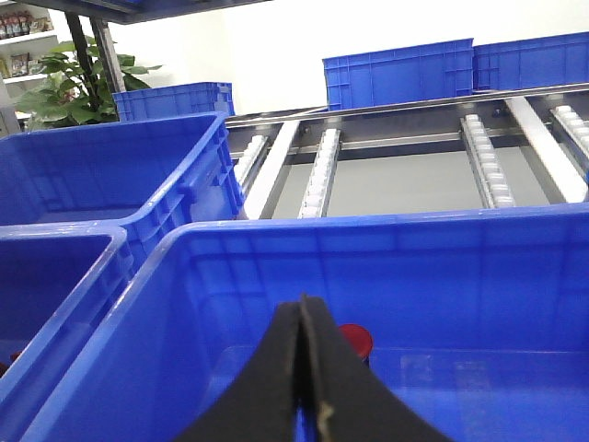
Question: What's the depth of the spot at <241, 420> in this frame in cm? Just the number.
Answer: 6.7

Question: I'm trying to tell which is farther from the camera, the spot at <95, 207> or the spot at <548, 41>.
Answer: spot at <548, 41>

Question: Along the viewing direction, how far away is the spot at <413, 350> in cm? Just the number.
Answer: 44.2

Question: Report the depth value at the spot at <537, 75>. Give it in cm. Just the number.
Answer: 132.8

